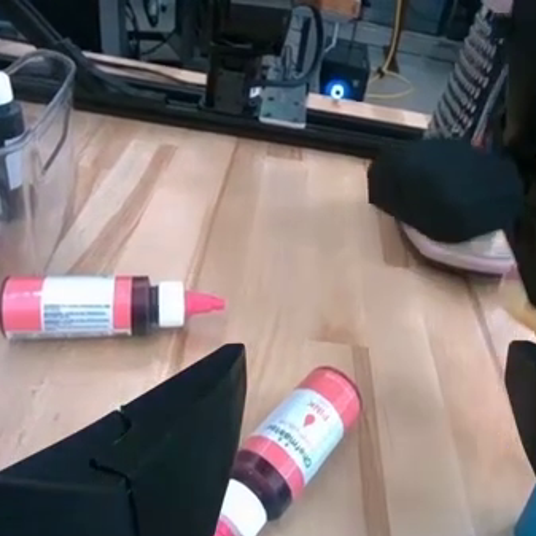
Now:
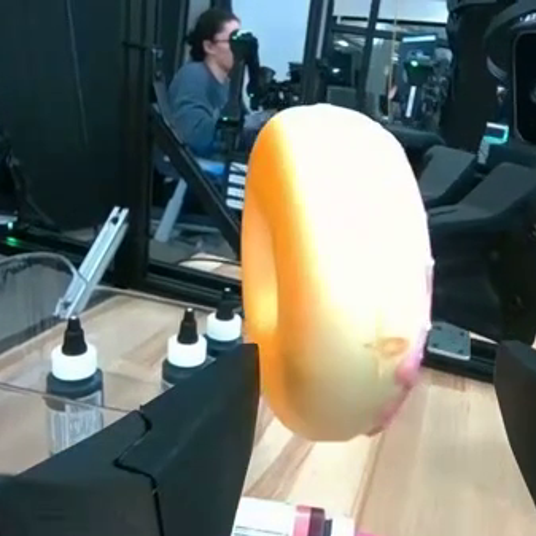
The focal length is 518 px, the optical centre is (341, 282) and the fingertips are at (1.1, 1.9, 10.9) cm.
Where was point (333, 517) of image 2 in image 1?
[160, 283]
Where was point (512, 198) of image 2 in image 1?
out of view
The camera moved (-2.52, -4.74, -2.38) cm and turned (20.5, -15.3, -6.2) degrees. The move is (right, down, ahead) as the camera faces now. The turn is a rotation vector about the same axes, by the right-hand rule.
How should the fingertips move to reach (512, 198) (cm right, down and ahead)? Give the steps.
In image 1: out of view, so can't triangulate
Depth ≈ 16.1 cm
Right of the camera = (x - centre x) × depth / focal length = (512 - 341) × 16.1 / 518 = 5.3 cm
Down from the camera = (y - centre y) × depth / focal length = (198 - 282) × 16.1 / 518 = -2.6 cm
Offset = (right, down, depth) - fingertips = (5.3, -2.6, 16.1) - (1.1, 1.9, 10.9) = (4.2, -4.5, 5.2) cm
Between the fingers? no
